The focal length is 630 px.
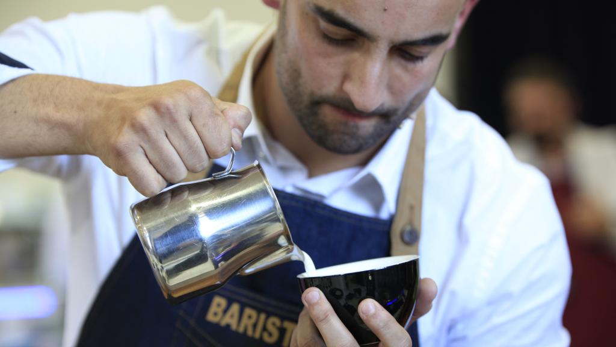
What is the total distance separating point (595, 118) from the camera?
3.69 metres

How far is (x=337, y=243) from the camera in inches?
45.8

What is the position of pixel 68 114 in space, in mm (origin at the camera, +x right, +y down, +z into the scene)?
(-350, -86, 924)

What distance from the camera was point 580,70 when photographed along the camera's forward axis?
364cm

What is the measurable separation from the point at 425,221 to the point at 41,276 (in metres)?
1.65

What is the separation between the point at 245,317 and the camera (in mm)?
1134

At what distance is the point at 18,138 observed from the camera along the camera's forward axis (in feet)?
3.10

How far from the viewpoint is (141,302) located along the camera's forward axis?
3.94ft

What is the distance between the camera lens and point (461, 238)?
1267mm

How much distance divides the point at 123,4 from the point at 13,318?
1.32 metres

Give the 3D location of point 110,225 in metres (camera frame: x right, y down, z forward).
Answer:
(-0.41, 0.11, 1.32)

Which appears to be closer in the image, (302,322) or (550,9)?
(302,322)

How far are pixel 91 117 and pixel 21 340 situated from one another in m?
1.58

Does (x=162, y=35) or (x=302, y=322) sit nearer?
(x=302, y=322)

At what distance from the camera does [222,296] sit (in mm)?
1148

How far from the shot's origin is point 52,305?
2271 mm

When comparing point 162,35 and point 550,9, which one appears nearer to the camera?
point 162,35

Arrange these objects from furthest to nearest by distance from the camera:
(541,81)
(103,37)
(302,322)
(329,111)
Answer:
1. (541,81)
2. (103,37)
3. (329,111)
4. (302,322)

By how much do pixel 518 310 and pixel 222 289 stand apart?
1.90 feet

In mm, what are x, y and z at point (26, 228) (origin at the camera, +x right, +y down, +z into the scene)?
(-1089, 210, 2445)

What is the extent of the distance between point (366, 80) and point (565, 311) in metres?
2.03

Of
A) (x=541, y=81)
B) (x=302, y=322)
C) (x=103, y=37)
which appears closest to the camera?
(x=302, y=322)

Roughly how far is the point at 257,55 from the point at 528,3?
273 cm
